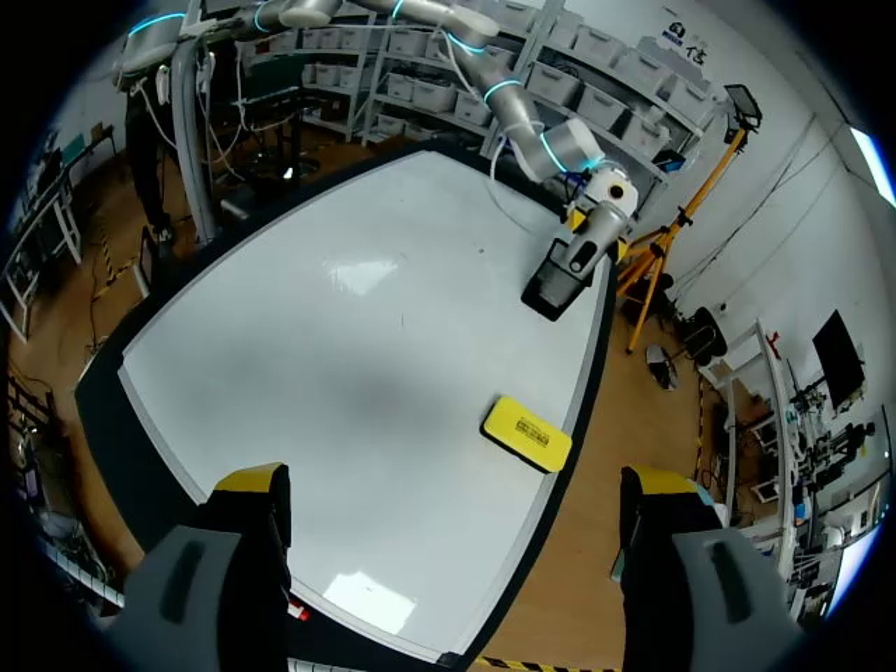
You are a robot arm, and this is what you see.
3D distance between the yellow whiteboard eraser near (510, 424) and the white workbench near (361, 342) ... 20 cm
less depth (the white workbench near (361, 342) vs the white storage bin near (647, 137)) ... the white workbench
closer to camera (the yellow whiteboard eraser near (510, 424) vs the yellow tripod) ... the yellow whiteboard eraser
